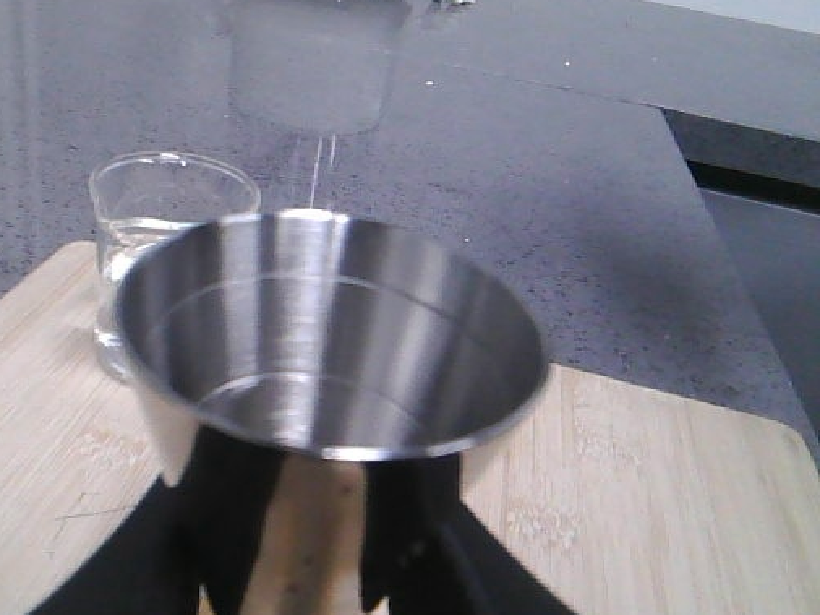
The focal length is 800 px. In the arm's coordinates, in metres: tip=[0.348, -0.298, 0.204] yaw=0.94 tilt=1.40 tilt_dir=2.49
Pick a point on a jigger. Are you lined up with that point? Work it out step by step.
Jigger: pixel (321, 357)
Spot straight below the gripper: (299, 521)
Error right in the picture ≈ 0.000 m
Error up in the picture ≈ 0.010 m
Picture right, in the arm's axes = (cos(yaw), sin(yaw)) = (cos(0.94), sin(0.94)) = (0.590, 0.808)
Picture up, in the arm's axes = (-sin(yaw), cos(yaw)) = (-0.808, 0.590)
Move = error right * picture right + error up * picture up = 0.000 * (0.590, 0.808) + 0.010 * (-0.808, 0.590) = (-0.008, 0.006) m
New position = tip + move = (0.348, -0.298) + (-0.008, 0.006) = (0.340, -0.292) m
Distance to move = sqrt((-0.008)^2 + 0.006^2) = 0.010 m
Lined up (within 0.02 m)? 0.010 < 0.02, so yes
